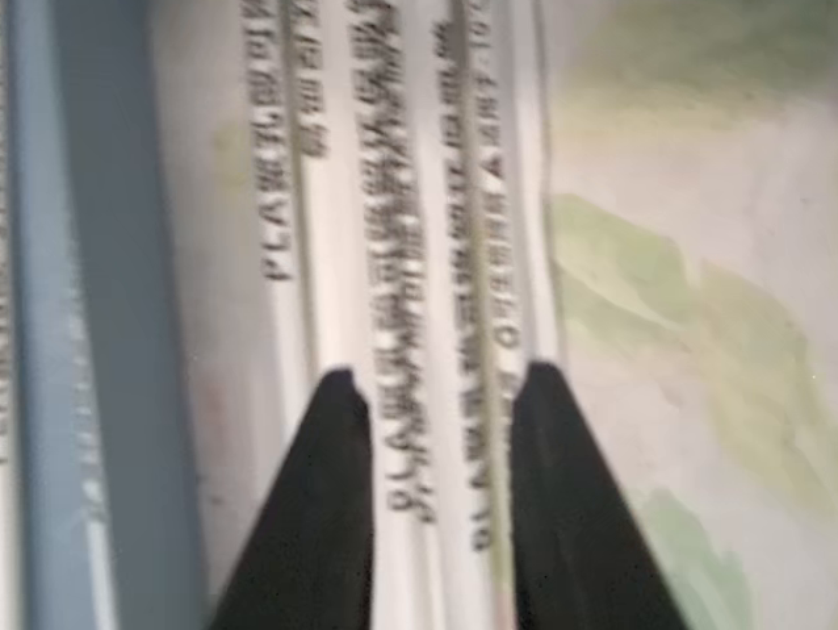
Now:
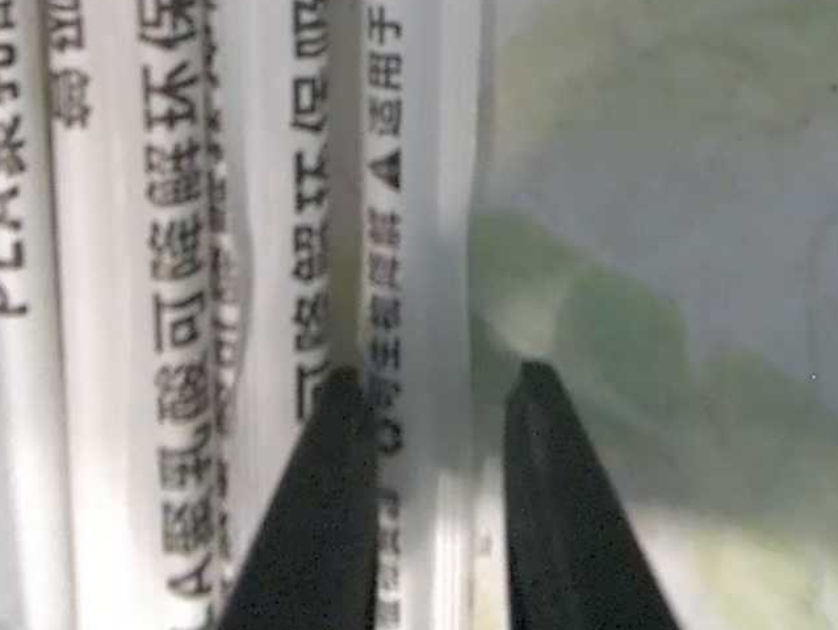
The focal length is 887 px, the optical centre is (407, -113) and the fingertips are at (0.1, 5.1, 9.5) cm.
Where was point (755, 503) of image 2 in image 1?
[743, 373]
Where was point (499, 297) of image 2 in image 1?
[565, 246]
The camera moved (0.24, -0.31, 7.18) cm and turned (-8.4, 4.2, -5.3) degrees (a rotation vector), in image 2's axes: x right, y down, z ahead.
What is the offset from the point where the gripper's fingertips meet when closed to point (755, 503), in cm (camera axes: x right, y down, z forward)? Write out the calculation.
Match in image 1: (743, 373)
Lens distortion: small
Corrected for the turn = (743, 373) rotated by (8.4, -4.2, 5.3) degrees = (615, 230)
Parallax in y = 230 − 503 = -273 px
Pixels from centre = 230 − (-113) = 343 px
Depth = (focal length × move down − pixels from centre × move ahead) / parallax = (887 × (-0.31) − 343 × 7.18) / (-273) = (-274.97 − 2462.74) / (-273) = -2737.71 / (-273) = 10.0 cm
Right of the camera ≈ 3.9 cm
Down from the camera ≈ 6.5 cm
From the fingertips = (right, down, depth) − fingertips = (3.9, 6.5, 10.0) − (0.1, 5.1, 9.5) = (3.8, 1.4, 0.5) cm
Would the fingertips close on that exact spot? maybe
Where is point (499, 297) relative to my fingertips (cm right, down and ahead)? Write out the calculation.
Match in image 1: (565, 246)
Lens distortion: small
Corrected for the turn = (565, 246) rotated by (8.4, -4.2, 5.3) degrees = (467, 109)
Parallax in y = 109 − 297 = -188 px
Pixels from centre = 109 − (-113) = 222 px
Depth = (focal length × move down − pixels from centre × move ahead) / parallax = (887 × (-0.31) − 222 × 7.18) / (-188) = (-274.97 − 1593.96) / (-188) = -1868.93 / (-188) = 9.9 cm
Right of the camera ≈ 1.0 cm
Down from the camera ≈ 4.3 cm
From the fingertips = (right, down, depth) − fingertips = (1.0, 4.3, 9.9) − (0.1, 5.1, 9.5) = (0.9, -0.8, 0.4) cm
Would the fingertips close on that exact spot? maybe
